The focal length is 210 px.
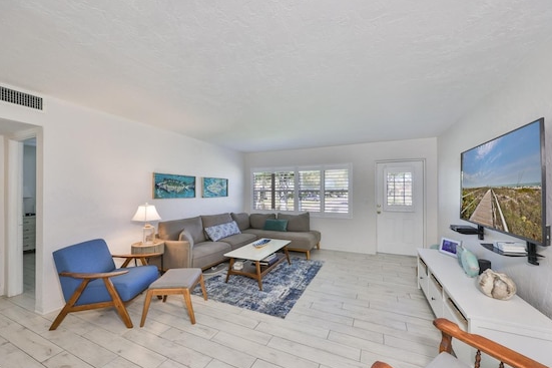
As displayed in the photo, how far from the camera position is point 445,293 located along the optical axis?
178 cm

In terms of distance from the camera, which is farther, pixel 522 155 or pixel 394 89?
pixel 394 89

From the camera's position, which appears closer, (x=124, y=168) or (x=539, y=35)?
(x=539, y=35)

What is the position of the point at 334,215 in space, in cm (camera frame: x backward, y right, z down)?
(-481, 137, 74)

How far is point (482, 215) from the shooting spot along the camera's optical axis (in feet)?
6.26

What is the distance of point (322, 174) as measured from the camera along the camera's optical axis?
4.98 metres

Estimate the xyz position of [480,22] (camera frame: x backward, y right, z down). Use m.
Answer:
(-1.28, 1.25, -0.98)

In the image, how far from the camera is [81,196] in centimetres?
268

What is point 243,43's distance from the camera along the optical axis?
1.51 metres

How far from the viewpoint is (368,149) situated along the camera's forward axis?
14.9 feet

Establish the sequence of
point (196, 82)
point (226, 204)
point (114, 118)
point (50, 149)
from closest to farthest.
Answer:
point (196, 82) < point (50, 149) < point (114, 118) < point (226, 204)

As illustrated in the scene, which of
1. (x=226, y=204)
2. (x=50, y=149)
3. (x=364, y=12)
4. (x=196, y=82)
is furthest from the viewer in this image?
(x=226, y=204)

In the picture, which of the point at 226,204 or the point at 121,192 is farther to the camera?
the point at 226,204

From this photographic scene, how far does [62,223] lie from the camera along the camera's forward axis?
2.51 m

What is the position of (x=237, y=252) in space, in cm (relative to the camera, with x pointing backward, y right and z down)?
(-328, -58, 108)

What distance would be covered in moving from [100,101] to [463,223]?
476 centimetres

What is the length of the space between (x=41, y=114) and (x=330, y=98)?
10.3ft

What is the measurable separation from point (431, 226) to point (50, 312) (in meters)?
5.81

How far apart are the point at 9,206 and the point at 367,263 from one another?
5.31 meters

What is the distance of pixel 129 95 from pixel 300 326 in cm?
301

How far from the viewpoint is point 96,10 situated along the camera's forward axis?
1.28 metres

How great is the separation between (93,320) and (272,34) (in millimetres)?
3120

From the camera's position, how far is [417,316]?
7.03 feet
